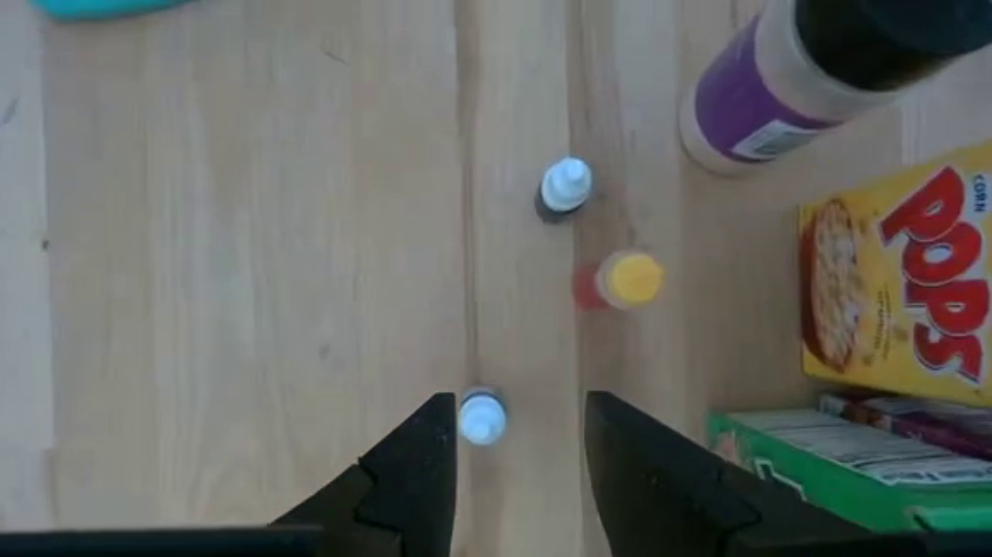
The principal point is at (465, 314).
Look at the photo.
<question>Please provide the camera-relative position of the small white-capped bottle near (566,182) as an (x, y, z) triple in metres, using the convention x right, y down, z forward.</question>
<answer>(0.036, -0.047, 0.196)</answer>
